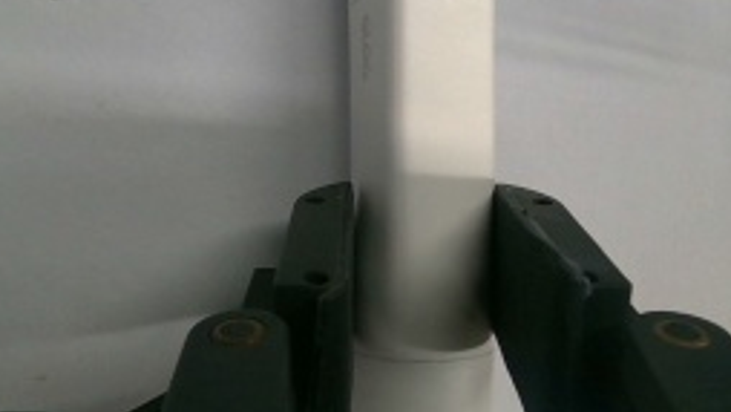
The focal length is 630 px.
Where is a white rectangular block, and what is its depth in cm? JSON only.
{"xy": [421, 73], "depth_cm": 9.4}
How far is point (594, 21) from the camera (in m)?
0.17
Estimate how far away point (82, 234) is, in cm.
9.4
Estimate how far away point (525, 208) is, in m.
0.09
